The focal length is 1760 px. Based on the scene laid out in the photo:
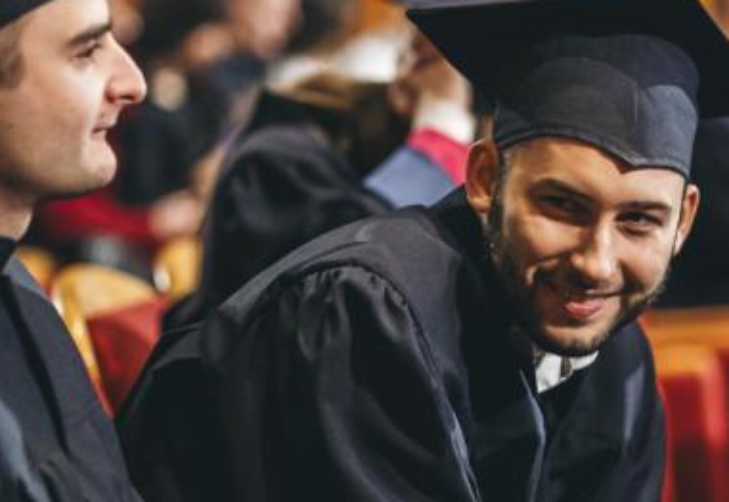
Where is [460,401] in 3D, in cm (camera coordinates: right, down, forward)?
(12, 18, 216)

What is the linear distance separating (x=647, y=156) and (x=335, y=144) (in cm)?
156

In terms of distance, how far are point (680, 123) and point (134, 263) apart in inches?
156

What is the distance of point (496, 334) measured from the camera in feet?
7.37

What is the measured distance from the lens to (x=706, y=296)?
5629mm

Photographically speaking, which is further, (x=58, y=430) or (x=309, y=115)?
(x=309, y=115)

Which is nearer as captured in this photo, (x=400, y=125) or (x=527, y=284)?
(x=527, y=284)

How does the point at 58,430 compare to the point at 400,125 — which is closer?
the point at 58,430

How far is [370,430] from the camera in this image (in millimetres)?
2062

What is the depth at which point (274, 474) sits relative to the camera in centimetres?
211

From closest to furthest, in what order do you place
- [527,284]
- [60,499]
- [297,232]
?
1. [60,499]
2. [527,284]
3. [297,232]

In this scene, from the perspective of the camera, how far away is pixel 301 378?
2093 mm

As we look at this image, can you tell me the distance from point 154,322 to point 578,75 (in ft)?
4.03

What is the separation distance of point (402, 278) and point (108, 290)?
135cm

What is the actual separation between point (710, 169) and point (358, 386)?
147 inches

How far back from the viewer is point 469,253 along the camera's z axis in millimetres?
2294

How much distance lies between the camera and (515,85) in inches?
86.8

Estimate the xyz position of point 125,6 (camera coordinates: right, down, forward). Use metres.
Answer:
(-1.15, -1.18, 8.67)

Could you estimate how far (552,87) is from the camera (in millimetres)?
2170

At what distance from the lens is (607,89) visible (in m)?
2.15

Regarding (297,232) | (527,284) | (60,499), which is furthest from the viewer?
(297,232)

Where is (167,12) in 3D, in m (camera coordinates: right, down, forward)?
(-0.80, -0.97, 7.26)

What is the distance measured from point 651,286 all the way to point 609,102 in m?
0.24
